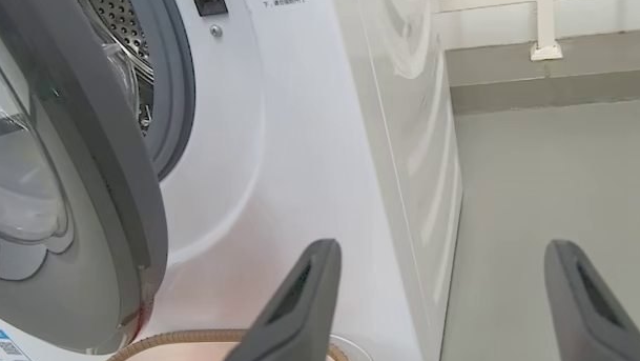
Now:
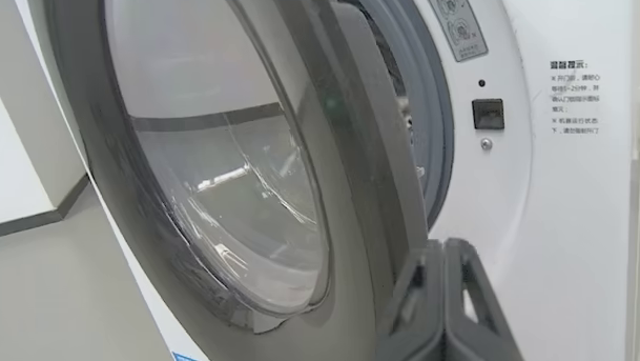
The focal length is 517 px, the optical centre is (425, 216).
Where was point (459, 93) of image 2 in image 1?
out of view
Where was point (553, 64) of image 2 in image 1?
out of view
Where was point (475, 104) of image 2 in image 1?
out of view
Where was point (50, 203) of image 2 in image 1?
out of view
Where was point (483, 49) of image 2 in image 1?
out of view
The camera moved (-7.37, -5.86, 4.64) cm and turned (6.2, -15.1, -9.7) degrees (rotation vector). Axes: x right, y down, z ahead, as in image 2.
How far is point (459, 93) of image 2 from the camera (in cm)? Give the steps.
Same point in image 1: out of view, so can't triangulate
Depth ~ 37.8 cm
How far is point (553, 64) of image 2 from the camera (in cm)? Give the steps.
Same point in image 1: out of view, so can't triangulate
Depth ~ 31.8 cm
